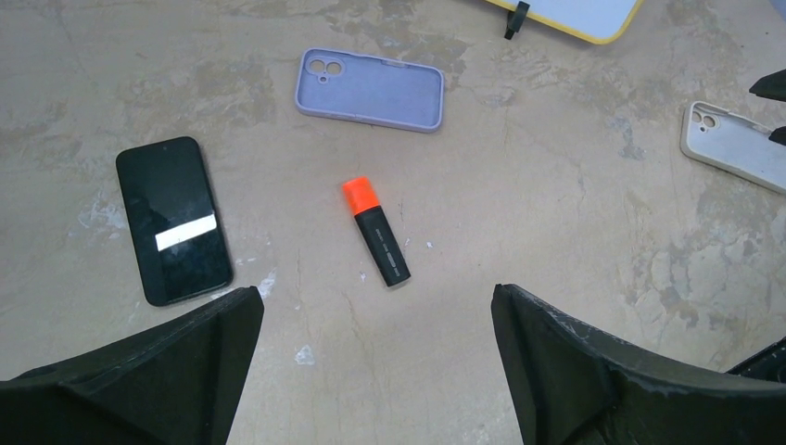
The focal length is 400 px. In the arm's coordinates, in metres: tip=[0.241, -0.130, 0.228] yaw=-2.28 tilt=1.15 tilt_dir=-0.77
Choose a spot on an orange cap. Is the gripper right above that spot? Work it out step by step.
Orange cap: pixel (362, 197)
Spot straight below the gripper: (353, 330)
Error right in the image ~ 0.004 m
Error up in the image ~ 0.120 m
Image right, in the arm's axes = (cos(yaw), sin(yaw)) = (cos(-2.28), sin(-2.28)) = (-0.651, -0.759)
Image up, in the arm's axes = (-sin(yaw), cos(yaw)) = (0.759, -0.651)
Move = error right * image right + error up * image up = 0.004 * (-0.651, -0.759) + 0.120 * (0.759, -0.651) = (0.088, -0.081) m
Target = tip + move = (0.241, -0.130) + (0.088, -0.081) = (0.329, -0.211) m
Distance to move = sqrt(0.088**2 + (-0.081)**2) = 0.120 m
Lined up (within 0.02 m)? 0.120 >= 0.02, so no
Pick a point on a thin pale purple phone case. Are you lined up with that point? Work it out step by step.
Thin pale purple phone case: pixel (370, 89)
Spot straight below the gripper: (353, 330)
Error right in the image ~ 0.008 m
Error up in the image ~ 0.245 m
Image right, in the arm's axes = (cos(yaw), sin(yaw)) = (cos(-2.28), sin(-2.28)) = (-0.651, -0.759)
Image up, in the arm's axes = (-sin(yaw), cos(yaw)) = (0.759, -0.651)
Move = error right * image right + error up * image up = 0.008 * (-0.651, -0.759) + 0.245 * (0.759, -0.651) = (0.181, -0.166) m
Target = tip + move = (0.241, -0.130) + (0.181, -0.166) = (0.422, -0.296) m
Distance to move = sqrt(0.181**2 + (-0.166)**2) = 0.246 m
Lined up (within 0.02 m)? 0.246 >= 0.02, so no
